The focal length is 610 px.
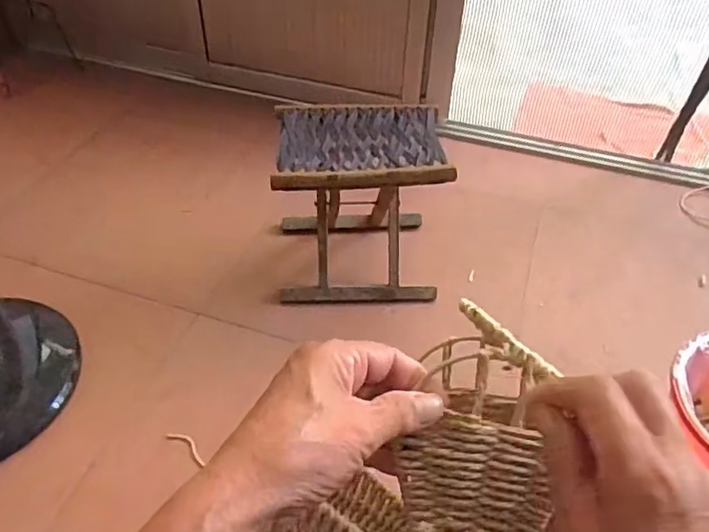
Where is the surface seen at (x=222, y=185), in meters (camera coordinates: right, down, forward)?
(-0.328, -0.199, 1.512)

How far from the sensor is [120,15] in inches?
67.78

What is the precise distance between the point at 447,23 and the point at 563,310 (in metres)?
0.76

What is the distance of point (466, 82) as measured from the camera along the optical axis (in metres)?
2.00

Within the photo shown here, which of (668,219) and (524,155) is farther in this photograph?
(524,155)

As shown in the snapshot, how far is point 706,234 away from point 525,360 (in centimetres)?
121.1

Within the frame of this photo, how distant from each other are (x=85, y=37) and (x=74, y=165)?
47.6 centimetres

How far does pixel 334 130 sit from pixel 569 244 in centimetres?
59.5

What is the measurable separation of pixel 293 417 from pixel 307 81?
1.50m

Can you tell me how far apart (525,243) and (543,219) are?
0.10 m

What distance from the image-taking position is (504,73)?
6.752 ft

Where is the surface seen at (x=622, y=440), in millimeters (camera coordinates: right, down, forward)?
(128, 83, 291)

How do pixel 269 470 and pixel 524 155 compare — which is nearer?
pixel 269 470

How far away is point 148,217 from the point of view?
4.675 feet

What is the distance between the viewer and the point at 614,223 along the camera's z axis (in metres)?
1.39

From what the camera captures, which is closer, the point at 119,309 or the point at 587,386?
the point at 587,386

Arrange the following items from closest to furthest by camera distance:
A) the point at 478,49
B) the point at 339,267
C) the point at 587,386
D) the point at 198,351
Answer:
1. the point at 587,386
2. the point at 198,351
3. the point at 339,267
4. the point at 478,49

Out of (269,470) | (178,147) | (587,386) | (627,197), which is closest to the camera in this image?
(269,470)

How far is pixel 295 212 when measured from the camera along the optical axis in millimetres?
1413

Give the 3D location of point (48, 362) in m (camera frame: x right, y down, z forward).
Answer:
(-0.631, 0.200, 1.257)

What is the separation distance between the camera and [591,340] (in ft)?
3.61

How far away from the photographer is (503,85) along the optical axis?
6.700ft

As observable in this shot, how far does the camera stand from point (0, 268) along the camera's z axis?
121.5cm
